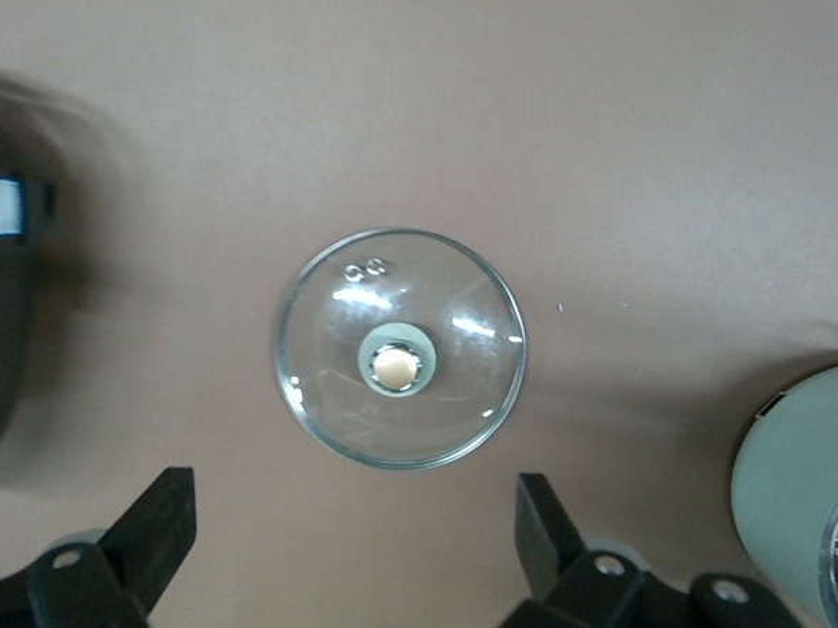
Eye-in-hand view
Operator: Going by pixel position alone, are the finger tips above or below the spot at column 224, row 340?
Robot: In the frame, the finger tips are below the spot at column 224, row 340.
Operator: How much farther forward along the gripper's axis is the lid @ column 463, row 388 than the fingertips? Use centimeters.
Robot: That'd be 37.1 cm.
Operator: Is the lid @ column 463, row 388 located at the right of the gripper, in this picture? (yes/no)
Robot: Yes
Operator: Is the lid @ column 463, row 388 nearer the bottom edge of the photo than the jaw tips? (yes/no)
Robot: No.
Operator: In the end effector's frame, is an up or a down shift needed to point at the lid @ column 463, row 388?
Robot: It's down in the gripper's frame.
